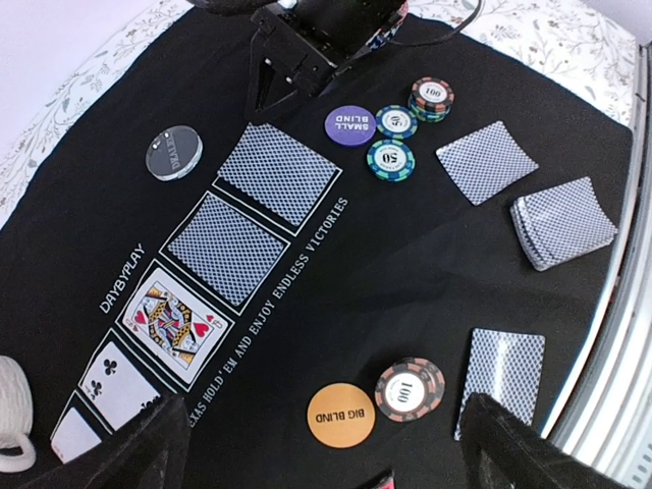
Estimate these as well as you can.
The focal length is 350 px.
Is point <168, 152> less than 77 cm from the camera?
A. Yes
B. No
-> A. Yes
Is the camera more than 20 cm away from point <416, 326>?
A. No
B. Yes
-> B. Yes
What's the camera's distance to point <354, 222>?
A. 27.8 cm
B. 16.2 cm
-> A. 27.8 cm
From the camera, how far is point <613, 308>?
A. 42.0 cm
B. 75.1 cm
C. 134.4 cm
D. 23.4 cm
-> D. 23.4 cm
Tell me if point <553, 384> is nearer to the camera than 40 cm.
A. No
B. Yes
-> B. Yes
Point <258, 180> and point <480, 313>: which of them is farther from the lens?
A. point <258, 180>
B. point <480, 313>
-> A. point <258, 180>
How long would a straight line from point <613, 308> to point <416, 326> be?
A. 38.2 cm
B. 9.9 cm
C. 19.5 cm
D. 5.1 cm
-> C. 19.5 cm
